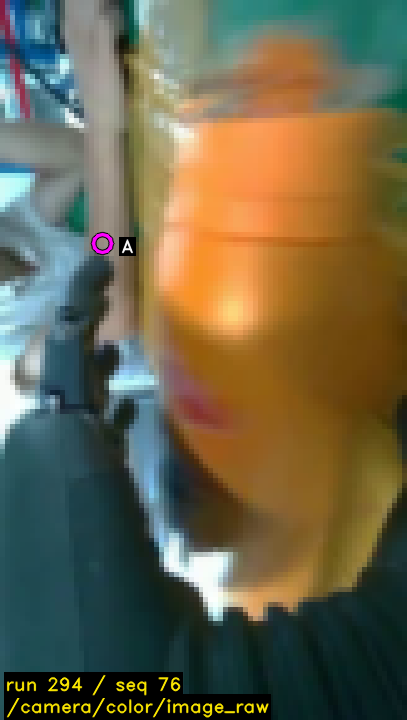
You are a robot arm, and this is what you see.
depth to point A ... 412 mm
